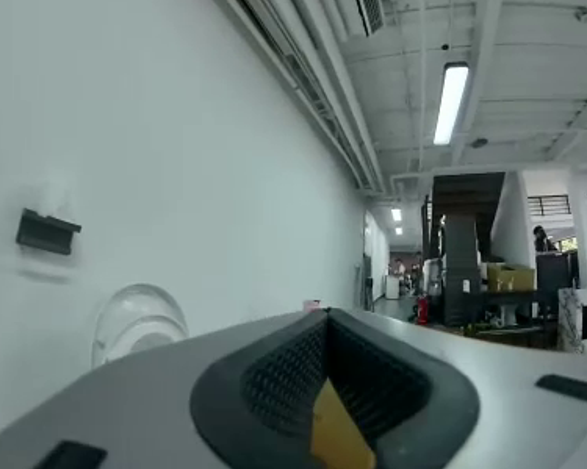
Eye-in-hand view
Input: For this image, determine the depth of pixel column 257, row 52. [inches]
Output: About 53.9 inches.
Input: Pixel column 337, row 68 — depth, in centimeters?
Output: About 144.3 centimeters.
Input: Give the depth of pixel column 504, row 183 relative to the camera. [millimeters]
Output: About 3000 millimeters.
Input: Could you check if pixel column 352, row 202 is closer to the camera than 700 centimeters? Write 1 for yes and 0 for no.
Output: 1
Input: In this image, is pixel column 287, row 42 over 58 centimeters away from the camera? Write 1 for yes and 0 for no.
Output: 1
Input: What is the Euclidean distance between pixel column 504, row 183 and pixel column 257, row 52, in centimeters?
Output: About 421.5 centimeters.
